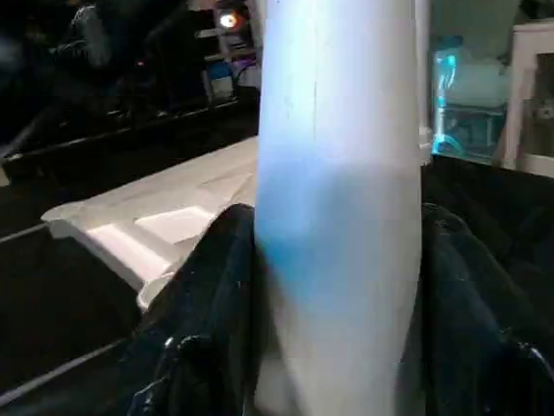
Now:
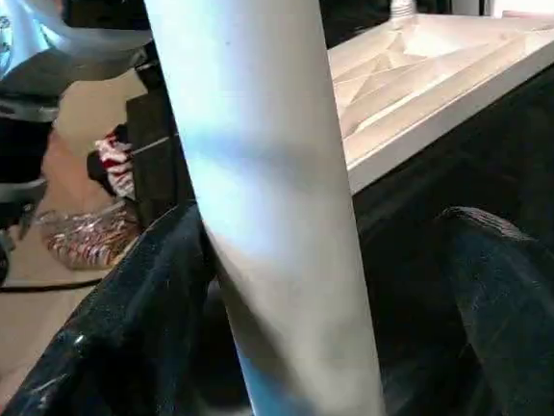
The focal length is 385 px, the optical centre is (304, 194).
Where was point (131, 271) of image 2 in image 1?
on the gripper
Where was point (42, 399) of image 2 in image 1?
on the gripper
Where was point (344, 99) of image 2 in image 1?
[228, 195]
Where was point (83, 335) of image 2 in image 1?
on the gripper
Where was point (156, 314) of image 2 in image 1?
on the gripper
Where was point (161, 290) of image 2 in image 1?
on the gripper
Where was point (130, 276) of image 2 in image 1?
on the gripper
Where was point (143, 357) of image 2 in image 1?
on the gripper
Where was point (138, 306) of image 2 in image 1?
on the gripper
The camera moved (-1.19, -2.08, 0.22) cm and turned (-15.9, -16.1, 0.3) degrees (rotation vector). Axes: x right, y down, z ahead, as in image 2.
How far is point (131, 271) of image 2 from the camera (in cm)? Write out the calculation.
Same point in image 1: it moves with the camera, so can't triangulate
Depth ≈ 7.1 cm
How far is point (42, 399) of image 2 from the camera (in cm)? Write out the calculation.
Same point in image 1: it moves with the camera, so can't triangulate
Depth ≈ 4.9 cm
